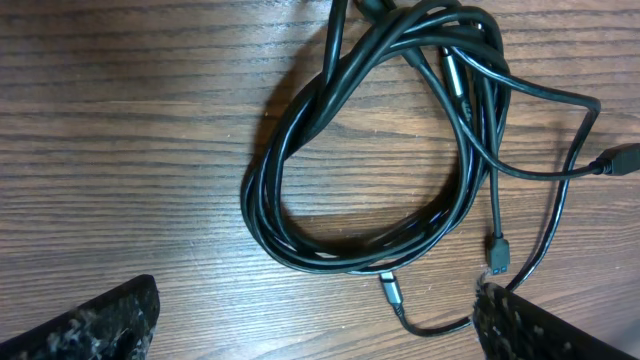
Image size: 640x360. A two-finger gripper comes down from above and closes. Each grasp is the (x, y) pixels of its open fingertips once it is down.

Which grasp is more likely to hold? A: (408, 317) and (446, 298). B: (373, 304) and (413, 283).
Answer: B

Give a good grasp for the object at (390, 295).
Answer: [[365, 313], [424, 282]]

